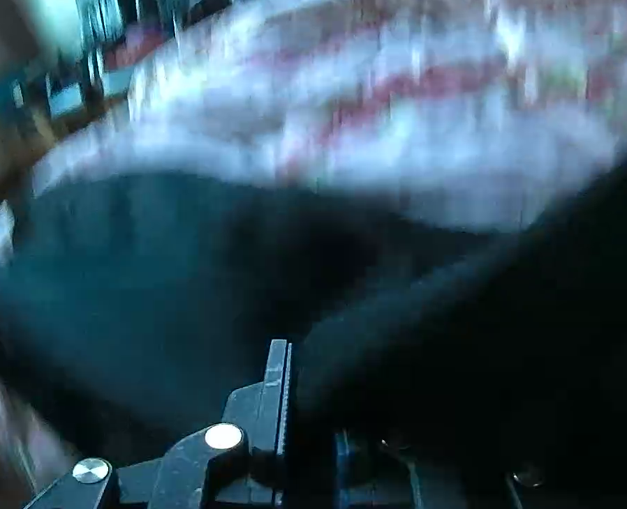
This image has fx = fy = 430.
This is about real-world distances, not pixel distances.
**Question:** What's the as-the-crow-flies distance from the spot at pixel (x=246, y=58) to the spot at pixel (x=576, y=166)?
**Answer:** 51.3cm

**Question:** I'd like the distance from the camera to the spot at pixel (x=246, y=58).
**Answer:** 61.3cm

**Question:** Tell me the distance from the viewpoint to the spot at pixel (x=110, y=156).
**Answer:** 48.2cm

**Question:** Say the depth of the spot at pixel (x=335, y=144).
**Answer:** 40.4cm

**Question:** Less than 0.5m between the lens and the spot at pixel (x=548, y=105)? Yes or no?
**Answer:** Yes

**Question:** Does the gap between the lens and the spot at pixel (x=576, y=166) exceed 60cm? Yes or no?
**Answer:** No

